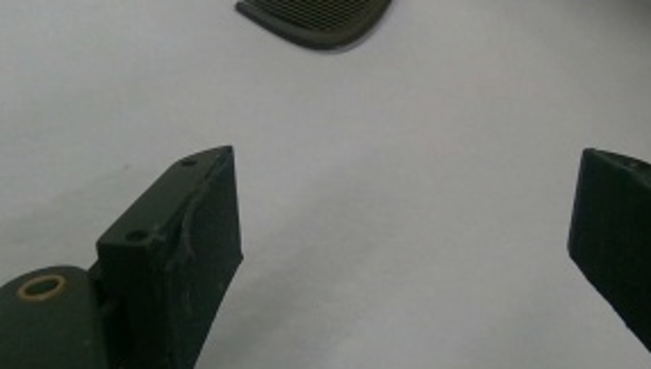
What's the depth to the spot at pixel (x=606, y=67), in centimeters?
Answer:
around 25.2 cm
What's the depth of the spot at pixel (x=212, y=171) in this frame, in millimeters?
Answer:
around 87 mm
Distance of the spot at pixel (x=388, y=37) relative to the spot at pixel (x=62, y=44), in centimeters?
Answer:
around 12.4 cm
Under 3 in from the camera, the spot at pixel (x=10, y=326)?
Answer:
yes
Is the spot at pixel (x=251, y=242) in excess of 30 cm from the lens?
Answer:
no
